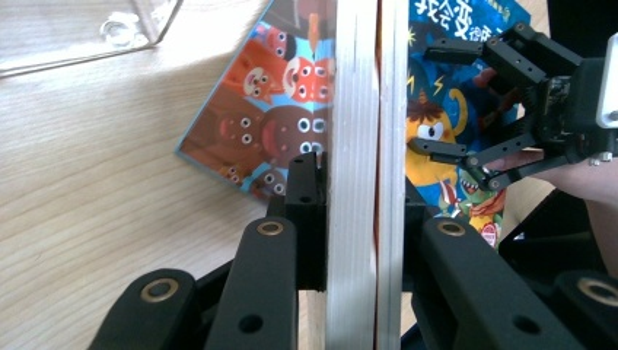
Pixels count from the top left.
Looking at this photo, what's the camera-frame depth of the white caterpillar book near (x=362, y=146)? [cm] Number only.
7.1
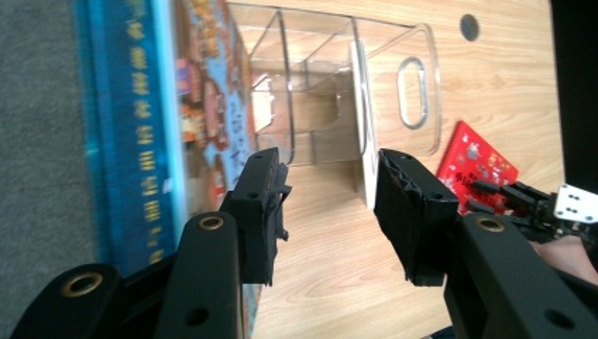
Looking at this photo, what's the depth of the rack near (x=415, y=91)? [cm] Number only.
34.5
